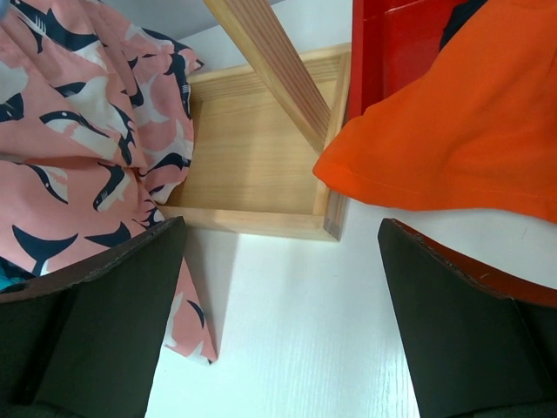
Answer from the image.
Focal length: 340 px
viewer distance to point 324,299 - 0.35m
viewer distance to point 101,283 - 0.08m
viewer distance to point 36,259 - 0.25m
